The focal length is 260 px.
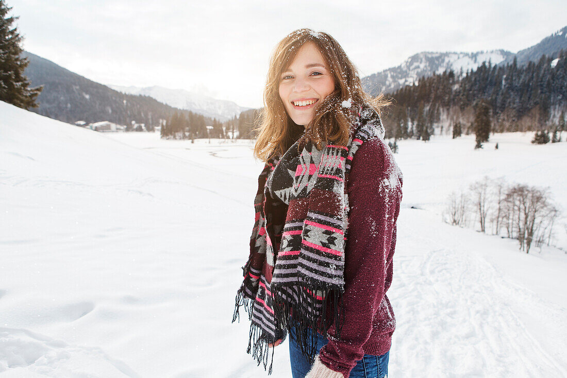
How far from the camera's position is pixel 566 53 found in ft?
241

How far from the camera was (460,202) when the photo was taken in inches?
1034

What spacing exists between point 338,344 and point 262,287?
72cm

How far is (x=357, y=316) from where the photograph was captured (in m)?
0.99

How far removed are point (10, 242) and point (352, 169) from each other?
183 inches

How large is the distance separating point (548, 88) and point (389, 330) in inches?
3896

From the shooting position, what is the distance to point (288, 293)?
1198 mm

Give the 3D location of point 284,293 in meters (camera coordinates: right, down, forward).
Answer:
(0.01, 0.49, 1.21)

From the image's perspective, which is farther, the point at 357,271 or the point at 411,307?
the point at 411,307

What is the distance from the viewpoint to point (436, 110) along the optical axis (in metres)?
71.8

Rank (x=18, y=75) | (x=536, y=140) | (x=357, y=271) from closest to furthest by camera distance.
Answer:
1. (x=357, y=271)
2. (x=18, y=75)
3. (x=536, y=140)

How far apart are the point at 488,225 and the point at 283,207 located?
3368cm

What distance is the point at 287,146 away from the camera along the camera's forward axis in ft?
5.62

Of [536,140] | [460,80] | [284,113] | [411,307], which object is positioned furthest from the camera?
[460,80]

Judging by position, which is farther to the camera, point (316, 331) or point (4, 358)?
point (4, 358)

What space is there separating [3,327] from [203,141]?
7780cm

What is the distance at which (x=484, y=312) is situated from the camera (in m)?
4.32

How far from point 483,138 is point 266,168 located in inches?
2542

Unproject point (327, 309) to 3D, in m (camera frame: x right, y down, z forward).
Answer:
(0.19, 0.53, 1.12)

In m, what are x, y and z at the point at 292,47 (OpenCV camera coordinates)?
(0.05, -0.76, 1.37)

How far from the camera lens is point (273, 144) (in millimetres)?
1708

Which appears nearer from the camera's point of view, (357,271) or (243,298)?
(357,271)

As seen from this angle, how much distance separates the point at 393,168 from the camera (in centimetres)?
108
